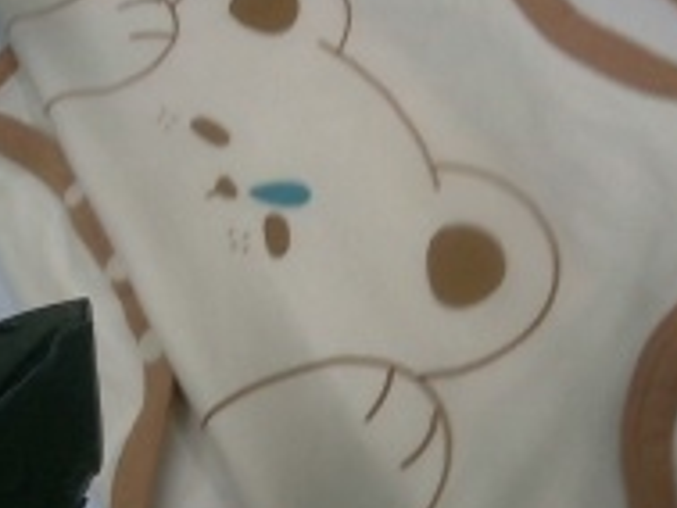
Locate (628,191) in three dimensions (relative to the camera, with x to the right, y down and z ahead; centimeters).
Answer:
(7.8, -1.7, 21.0)

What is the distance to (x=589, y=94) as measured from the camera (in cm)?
22.8

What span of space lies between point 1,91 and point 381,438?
0.168 m

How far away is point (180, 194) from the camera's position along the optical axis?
0.221 m

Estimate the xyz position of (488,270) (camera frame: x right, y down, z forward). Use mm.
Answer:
(39, 4, 200)

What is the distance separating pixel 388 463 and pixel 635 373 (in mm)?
60

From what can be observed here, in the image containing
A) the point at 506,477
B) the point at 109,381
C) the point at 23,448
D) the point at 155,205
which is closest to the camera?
the point at 23,448

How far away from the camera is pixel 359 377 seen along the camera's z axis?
0.625 feet

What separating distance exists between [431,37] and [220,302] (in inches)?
4.27

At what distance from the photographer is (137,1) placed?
0.265 metres

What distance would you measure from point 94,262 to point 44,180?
0.111ft

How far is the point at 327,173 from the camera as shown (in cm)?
22.3

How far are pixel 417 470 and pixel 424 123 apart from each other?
102 millimetres

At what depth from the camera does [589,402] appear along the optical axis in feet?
0.590

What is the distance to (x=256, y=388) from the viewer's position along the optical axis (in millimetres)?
189

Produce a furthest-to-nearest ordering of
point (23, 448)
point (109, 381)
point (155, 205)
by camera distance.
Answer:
point (155, 205)
point (109, 381)
point (23, 448)

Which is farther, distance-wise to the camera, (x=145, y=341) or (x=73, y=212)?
(x=73, y=212)

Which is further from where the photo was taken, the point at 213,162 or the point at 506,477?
the point at 213,162

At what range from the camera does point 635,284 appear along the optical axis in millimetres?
196

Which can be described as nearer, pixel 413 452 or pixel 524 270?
pixel 413 452

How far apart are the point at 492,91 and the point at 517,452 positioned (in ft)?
0.357

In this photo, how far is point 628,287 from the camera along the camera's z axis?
0.642ft

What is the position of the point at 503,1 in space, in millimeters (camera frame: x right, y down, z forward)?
(52, -79, 250)
